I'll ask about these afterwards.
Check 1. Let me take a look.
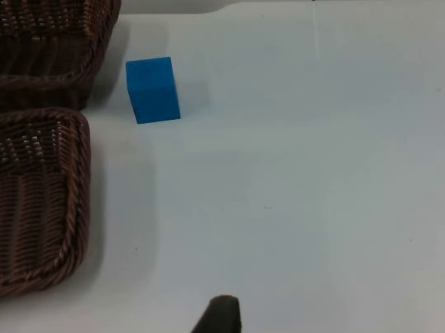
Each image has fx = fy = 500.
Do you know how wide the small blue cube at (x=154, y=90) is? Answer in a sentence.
A grasp on the small blue cube at (x=154, y=90) requires a jaw opening of about 4.8 cm.

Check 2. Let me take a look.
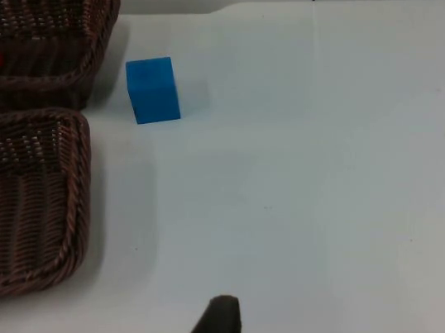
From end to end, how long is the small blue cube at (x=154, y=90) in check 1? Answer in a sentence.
The real-world length of the small blue cube at (x=154, y=90) in check 1 comes to approximately 6.8 cm.

